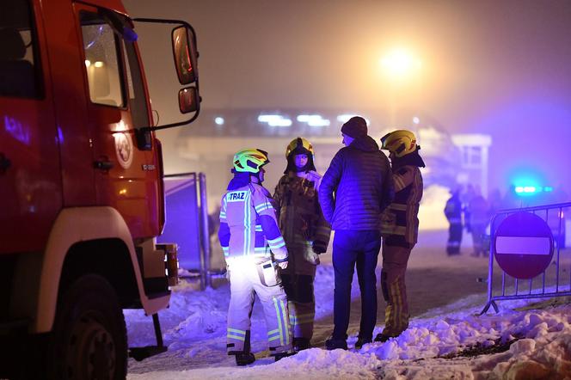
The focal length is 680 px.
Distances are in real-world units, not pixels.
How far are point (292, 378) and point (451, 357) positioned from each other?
1.31 m

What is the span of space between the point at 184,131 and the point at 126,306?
5423 centimetres

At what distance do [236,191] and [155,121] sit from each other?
112cm

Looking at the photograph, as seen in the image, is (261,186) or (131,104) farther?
(261,186)

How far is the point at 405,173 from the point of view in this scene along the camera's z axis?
6.77m

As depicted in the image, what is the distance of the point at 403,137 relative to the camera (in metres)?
6.82

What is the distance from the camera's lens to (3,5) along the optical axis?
3924 millimetres

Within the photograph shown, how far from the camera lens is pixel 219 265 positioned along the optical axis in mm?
16688

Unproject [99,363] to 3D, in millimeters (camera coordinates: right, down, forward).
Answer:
(-1129, 1051, 4117)

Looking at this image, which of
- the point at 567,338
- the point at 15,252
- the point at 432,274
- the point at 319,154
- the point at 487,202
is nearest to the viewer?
the point at 15,252

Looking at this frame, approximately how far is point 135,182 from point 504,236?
4.32 meters

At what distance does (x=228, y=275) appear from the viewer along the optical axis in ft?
21.3

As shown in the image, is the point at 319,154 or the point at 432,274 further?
the point at 319,154

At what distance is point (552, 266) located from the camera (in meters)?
13.8

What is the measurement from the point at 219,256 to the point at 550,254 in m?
13.0

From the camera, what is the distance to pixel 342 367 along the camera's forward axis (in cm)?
521

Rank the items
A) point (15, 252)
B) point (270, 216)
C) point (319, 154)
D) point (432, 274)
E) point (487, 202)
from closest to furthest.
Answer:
point (15, 252)
point (270, 216)
point (432, 274)
point (487, 202)
point (319, 154)

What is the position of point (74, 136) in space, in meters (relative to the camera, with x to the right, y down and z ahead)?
(-1.29, -0.33, 4.14)

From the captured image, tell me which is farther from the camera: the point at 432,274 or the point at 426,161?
the point at 426,161

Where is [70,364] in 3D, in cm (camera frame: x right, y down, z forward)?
(-122, 99, 385)

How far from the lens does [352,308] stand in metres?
10.4

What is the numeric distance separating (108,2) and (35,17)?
1004 millimetres

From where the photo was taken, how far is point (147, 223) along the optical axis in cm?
512
